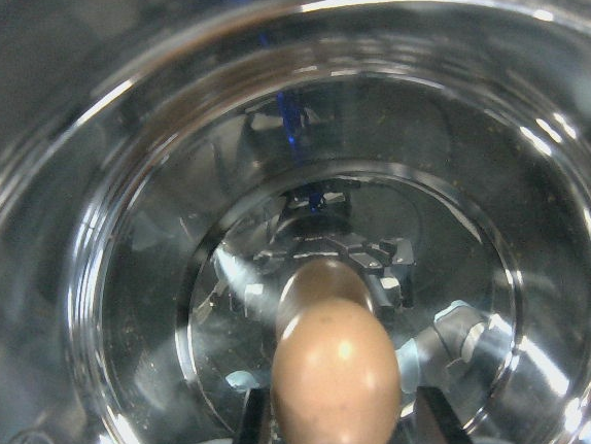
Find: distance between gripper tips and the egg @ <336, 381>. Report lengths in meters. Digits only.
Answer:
0.037
